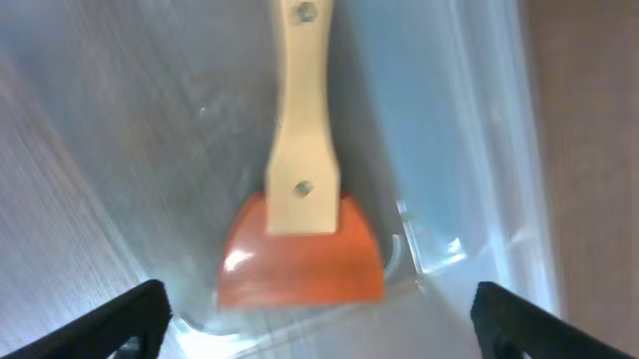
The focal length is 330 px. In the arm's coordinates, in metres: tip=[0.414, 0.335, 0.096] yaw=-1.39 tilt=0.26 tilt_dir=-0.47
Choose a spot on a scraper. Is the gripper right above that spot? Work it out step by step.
Scraper: pixel (303, 199)
Where the gripper would land: (292, 209)
Error right in the image ≈ 0.006 m
Error up in the image ≈ 0.006 m
Image right, in the arm's axes = (cos(yaw), sin(yaw)) = (cos(-1.39), sin(-1.39)) = (0.180, -0.984)
Image up, in the arm's axes = (-sin(yaw), cos(yaw)) = (0.984, 0.180)
Move = error right × image right + error up × image up = 0.006 × (0.180, -0.984) + 0.006 × (0.984, 0.180) = (0.007, -0.005) m
Goal = tip + move = (0.414, 0.335) + (0.007, -0.005) = (0.421, 0.330) m
Length of the move = √(0.007² + (-0.005)²) = 0.009 m
Lined up (within 0.02 m)? 0.009 < 0.02, so yes
